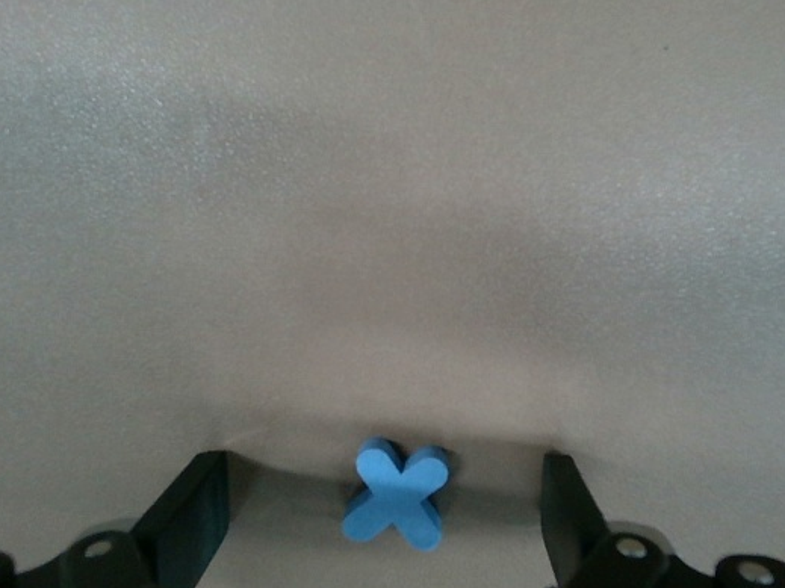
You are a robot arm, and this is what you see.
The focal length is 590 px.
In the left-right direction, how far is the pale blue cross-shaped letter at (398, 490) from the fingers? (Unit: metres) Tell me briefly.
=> 0.005 metres right or so.
